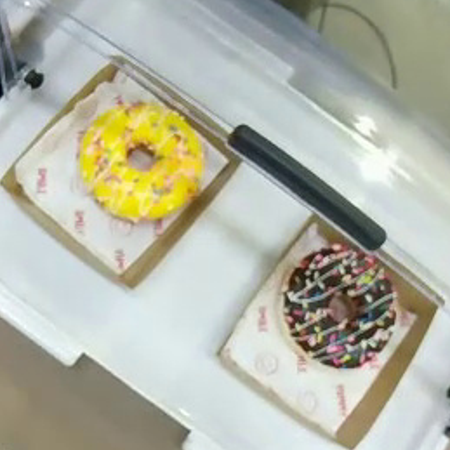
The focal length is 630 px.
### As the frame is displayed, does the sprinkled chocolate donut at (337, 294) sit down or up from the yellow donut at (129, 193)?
Down.

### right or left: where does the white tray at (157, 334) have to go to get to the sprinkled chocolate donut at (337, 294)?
Right.

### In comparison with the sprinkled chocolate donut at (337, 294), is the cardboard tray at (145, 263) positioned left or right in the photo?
Left.

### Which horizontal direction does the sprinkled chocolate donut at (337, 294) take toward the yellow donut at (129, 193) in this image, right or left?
Left.

